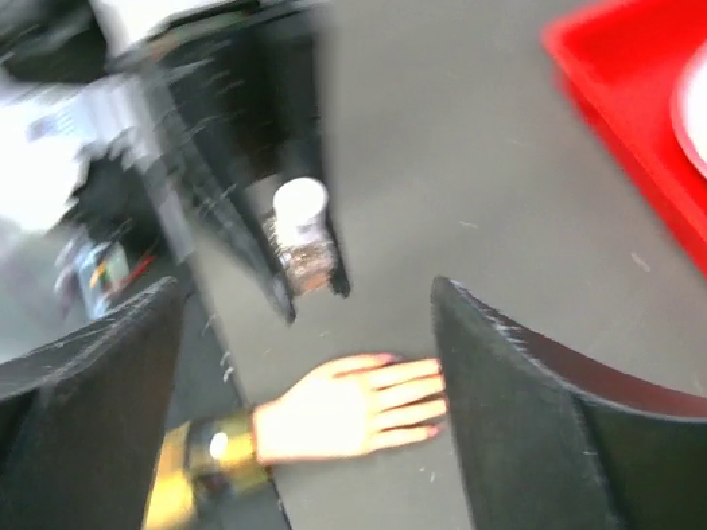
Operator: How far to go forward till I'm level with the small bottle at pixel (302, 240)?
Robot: 52 mm.
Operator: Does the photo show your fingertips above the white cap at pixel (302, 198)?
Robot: No.
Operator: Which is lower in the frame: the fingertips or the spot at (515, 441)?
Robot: The spot at (515, 441).
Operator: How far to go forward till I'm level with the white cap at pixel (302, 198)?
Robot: 56 mm.
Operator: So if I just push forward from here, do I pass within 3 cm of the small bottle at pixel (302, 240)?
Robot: no
